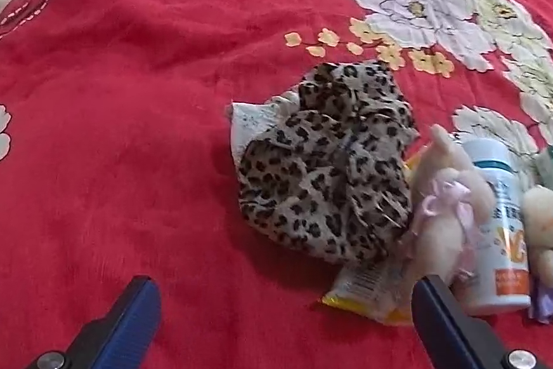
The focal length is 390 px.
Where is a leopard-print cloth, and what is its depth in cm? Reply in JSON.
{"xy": [323, 183], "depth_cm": 18.3}
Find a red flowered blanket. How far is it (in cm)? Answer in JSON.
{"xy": [77, 166], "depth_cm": 20.4}
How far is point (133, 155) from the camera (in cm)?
21.6
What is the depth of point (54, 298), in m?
0.166
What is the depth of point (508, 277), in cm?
19.2
